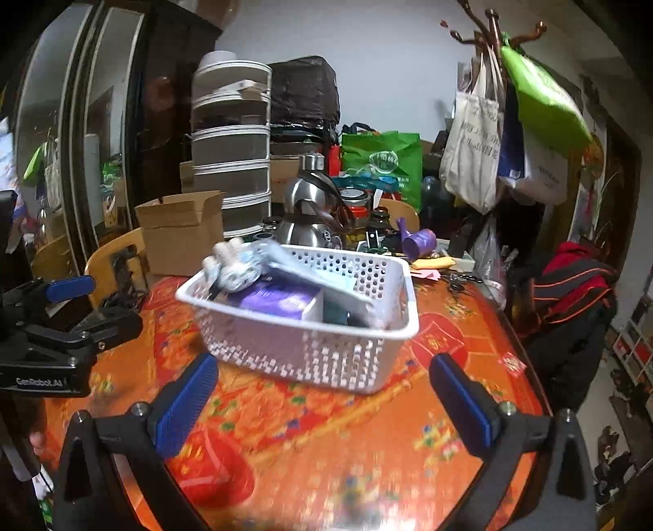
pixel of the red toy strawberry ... no red toy strawberry in view
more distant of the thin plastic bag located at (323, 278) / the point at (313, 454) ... the thin plastic bag located at (323, 278)
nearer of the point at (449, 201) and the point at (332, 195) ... the point at (332, 195)
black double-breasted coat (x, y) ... black double-breasted coat not found
